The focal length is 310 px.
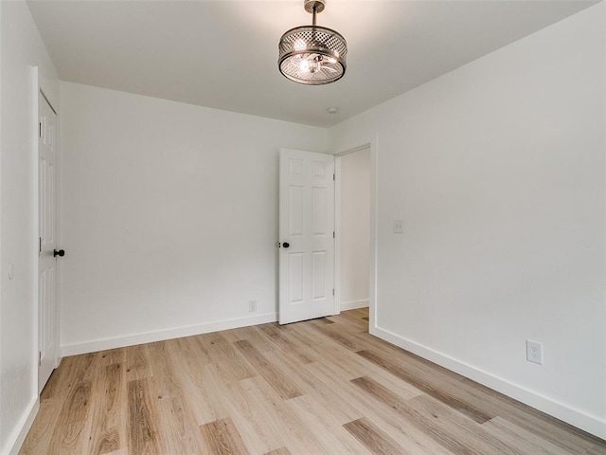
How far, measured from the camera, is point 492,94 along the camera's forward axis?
7.29 feet

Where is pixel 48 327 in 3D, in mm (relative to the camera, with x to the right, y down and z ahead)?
(-1919, 754, 2342)

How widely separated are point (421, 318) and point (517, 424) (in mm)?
1020

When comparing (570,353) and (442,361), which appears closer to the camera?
(570,353)

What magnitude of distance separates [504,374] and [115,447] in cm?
243

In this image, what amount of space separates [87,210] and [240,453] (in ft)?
8.00

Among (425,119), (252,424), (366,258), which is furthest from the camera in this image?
(366,258)

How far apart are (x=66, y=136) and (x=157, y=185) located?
0.83 metres

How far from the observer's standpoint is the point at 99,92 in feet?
9.38

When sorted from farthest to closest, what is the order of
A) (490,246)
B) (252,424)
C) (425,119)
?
(425,119), (490,246), (252,424)

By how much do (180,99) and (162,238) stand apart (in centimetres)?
140

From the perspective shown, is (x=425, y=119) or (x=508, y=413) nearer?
(x=508, y=413)

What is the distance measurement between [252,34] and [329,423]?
2460 millimetres

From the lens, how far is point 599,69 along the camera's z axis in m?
1.71

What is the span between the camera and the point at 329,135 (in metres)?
4.09

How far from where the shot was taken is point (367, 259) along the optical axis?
4.43 metres

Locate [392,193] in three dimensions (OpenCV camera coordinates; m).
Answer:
(0.88, -0.33, 3.06)

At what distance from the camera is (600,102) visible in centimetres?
171

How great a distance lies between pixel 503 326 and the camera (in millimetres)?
2152

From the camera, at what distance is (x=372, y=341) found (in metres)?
3.10

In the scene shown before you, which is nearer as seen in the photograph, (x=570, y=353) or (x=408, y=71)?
(x=570, y=353)

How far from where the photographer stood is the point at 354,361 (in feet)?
8.70

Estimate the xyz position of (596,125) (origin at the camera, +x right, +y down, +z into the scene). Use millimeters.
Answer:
(1635, -568, 1731)
